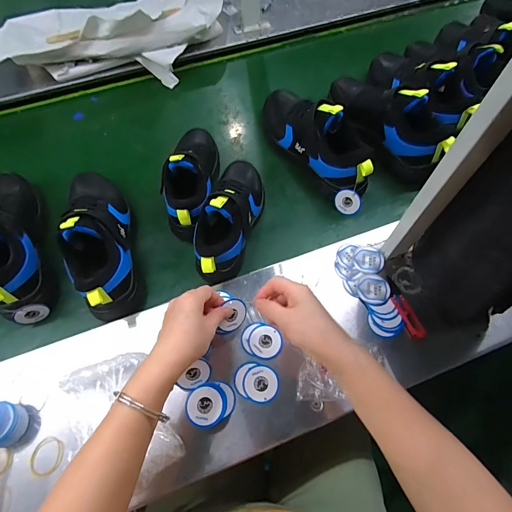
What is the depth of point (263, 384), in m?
0.455
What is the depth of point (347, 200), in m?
0.598
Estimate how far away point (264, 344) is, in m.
0.480
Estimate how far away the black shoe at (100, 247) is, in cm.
53.5
